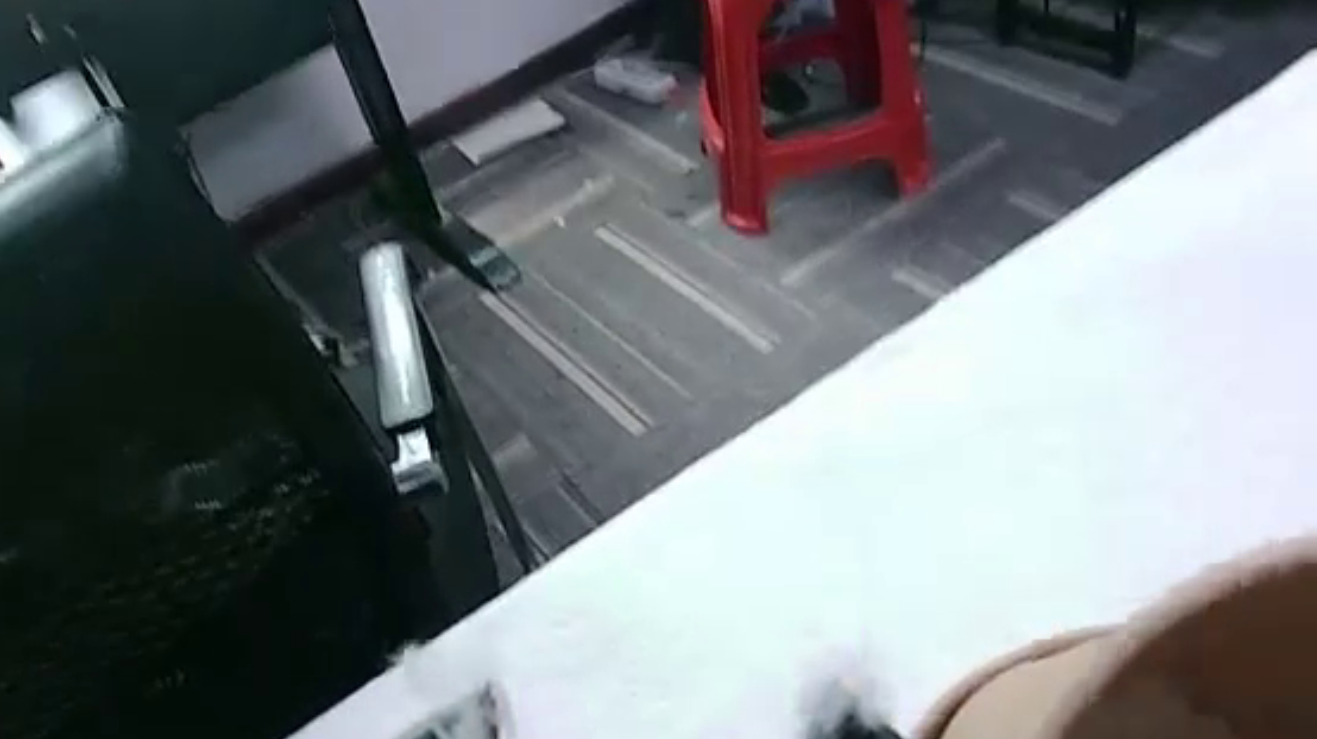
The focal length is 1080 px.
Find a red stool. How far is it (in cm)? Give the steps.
Position in the image: (754, 174)
Edges: (703, 94), (919, 88)
Size in pixels = √((919 - 703)² + (94 - 88)²) = 216 px
Physical size ≈ 29.9 cm
Distance = focal length · physical size / size in pixels = 1080 · 29.9 / 216 = 149.5 cm
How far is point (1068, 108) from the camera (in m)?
1.621
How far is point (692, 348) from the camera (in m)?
1.493
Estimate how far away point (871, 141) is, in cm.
156.4
